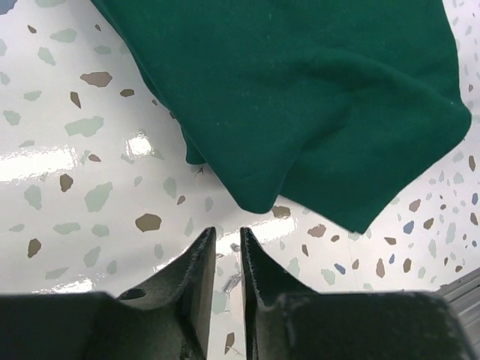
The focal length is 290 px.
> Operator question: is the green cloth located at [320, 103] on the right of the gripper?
Yes.
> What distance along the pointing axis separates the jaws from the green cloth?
Roughly 103 millimeters.
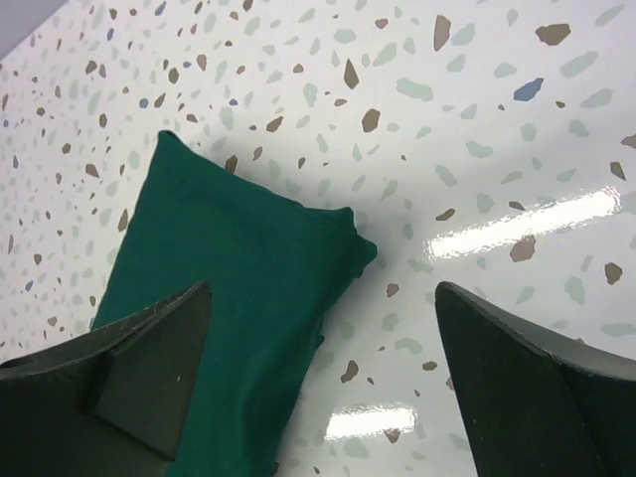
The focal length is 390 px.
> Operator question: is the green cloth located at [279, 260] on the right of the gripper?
No.
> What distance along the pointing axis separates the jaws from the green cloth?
Roughly 72 millimeters.
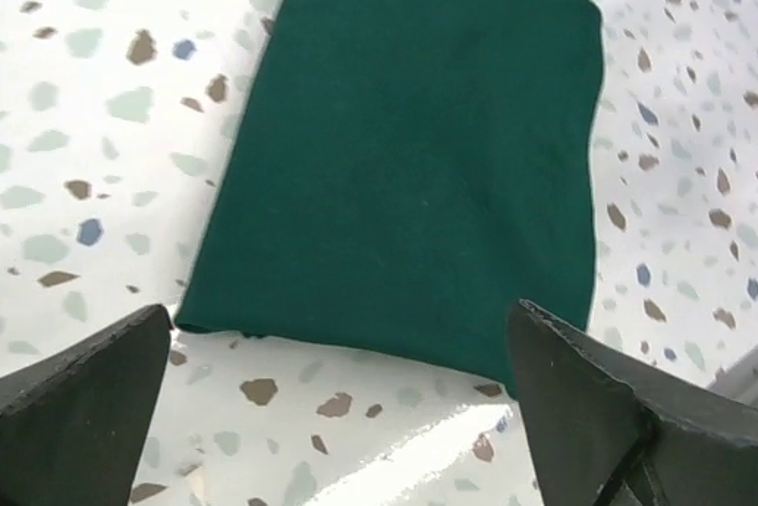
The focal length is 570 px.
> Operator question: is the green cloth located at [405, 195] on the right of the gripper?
Yes.
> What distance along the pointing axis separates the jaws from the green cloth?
Roughly 131 millimeters.
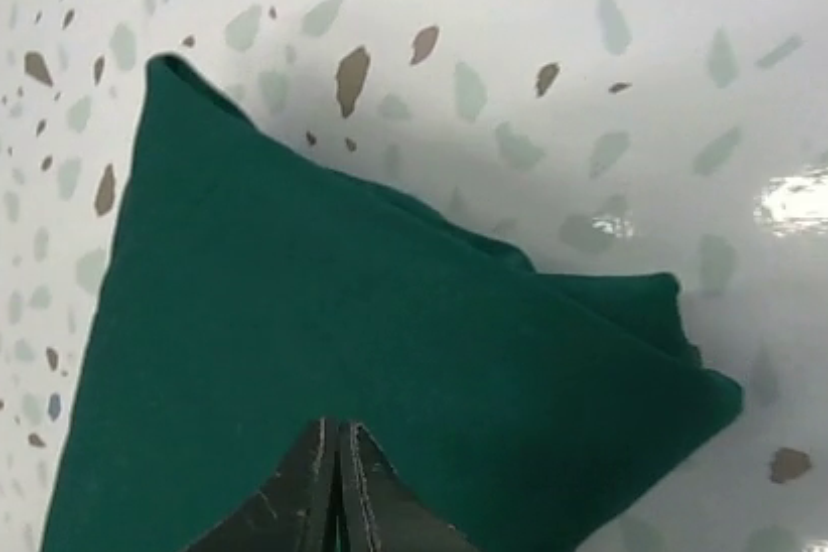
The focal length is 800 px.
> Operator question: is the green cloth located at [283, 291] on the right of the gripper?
No.
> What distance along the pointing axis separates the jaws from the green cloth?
Roughly 76 millimeters.
